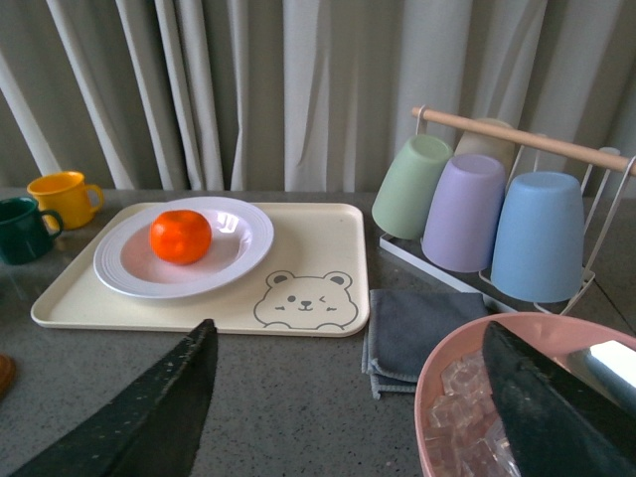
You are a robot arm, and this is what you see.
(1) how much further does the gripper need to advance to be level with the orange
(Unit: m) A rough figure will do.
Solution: 0.34m
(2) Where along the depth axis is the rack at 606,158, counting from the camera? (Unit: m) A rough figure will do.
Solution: 0.35m
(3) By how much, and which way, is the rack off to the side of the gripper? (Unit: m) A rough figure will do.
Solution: right 0.25m
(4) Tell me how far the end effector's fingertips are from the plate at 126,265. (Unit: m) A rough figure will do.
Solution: 0.45m
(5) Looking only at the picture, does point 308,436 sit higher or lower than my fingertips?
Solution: lower
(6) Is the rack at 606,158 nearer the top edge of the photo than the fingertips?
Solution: yes
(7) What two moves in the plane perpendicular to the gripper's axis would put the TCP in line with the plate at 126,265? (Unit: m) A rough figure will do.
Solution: left 0.24m, then down 0.19m
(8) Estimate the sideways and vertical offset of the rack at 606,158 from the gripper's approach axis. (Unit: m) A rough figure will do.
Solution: right 0.25m, then down 0.04m
